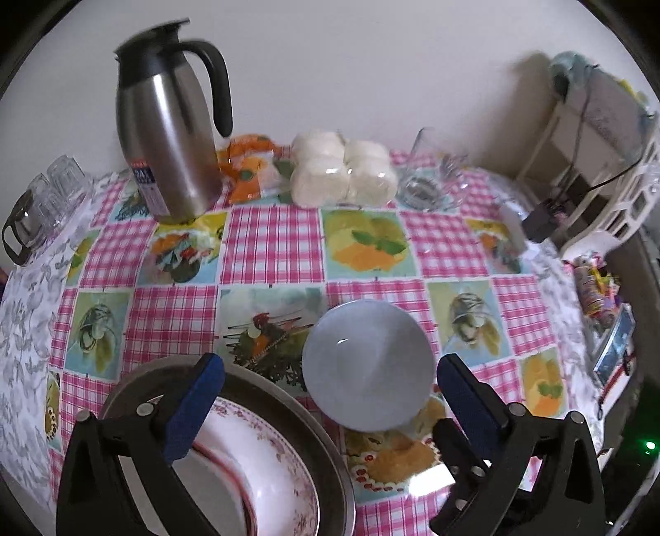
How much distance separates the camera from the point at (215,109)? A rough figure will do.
8 inches
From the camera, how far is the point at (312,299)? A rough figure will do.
11 inches
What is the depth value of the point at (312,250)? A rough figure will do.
12 inches
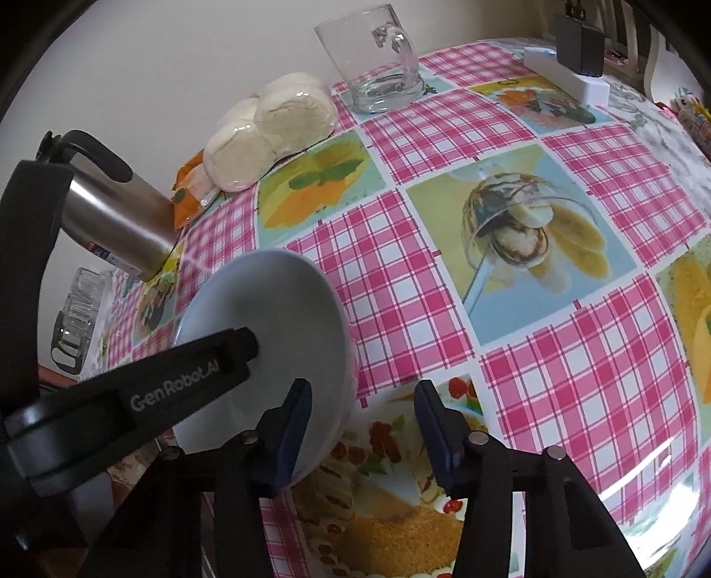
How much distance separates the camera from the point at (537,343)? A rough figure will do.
4 inches
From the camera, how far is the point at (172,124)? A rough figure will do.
11 inches
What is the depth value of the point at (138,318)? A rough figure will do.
11 inches
